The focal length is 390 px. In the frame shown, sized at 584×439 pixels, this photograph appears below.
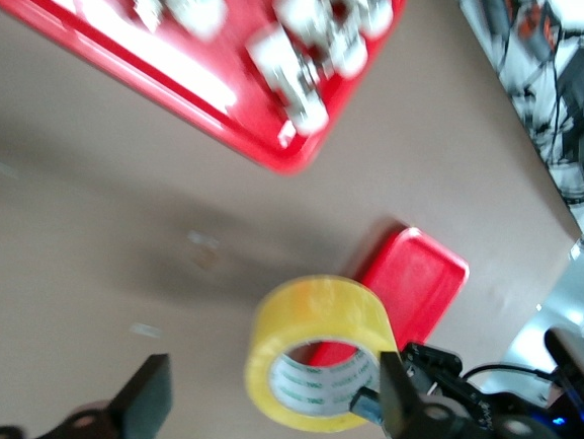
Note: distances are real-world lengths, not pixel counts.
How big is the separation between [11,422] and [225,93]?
16.87 inches

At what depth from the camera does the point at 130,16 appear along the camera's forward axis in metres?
0.334

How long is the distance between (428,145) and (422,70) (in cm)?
11.6

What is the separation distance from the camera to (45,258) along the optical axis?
0.386 metres

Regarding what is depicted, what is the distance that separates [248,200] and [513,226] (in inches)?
25.47

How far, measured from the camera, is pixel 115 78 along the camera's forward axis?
0.352m

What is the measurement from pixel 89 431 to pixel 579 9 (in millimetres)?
670

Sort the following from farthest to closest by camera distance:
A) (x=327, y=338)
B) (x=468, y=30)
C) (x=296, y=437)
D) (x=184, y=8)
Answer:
(x=296, y=437)
(x=468, y=30)
(x=184, y=8)
(x=327, y=338)

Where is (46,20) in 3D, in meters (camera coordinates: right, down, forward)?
(-0.187, -0.151, 0.298)

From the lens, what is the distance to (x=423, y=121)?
22.34 inches

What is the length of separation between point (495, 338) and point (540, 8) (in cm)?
83.0

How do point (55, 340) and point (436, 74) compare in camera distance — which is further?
point (436, 74)

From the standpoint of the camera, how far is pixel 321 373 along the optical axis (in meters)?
0.387

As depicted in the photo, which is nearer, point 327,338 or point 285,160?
point 327,338

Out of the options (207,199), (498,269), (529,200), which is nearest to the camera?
(207,199)

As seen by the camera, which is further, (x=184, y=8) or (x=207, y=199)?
(x=207, y=199)

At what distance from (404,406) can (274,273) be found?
0.434 m

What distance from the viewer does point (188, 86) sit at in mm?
383

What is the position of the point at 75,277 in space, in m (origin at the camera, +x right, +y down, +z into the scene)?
(-0.224, 0.060, 0.409)

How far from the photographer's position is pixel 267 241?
51.5cm

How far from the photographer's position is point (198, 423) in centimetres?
59.0

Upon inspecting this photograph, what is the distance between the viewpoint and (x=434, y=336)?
0.856 m

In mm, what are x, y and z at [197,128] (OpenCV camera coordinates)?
(-98, -95, 408)
